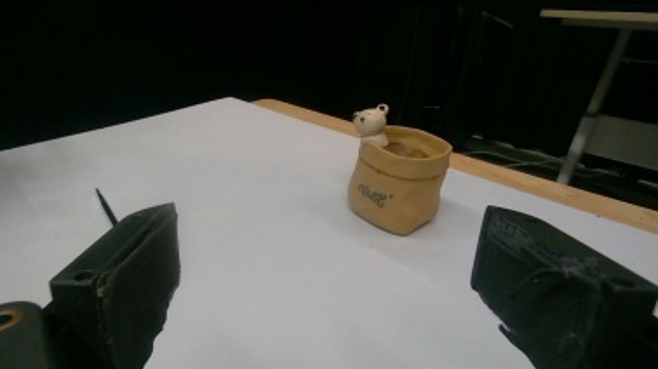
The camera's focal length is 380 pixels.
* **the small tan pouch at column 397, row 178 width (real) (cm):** 7.6
